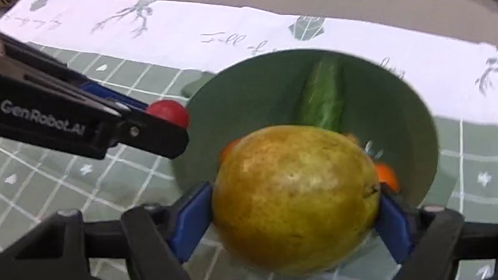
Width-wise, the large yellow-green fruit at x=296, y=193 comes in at 2.1 inches.
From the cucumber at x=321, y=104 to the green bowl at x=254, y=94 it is 3.0 inches.
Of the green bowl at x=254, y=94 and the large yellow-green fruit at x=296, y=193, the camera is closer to the large yellow-green fruit.
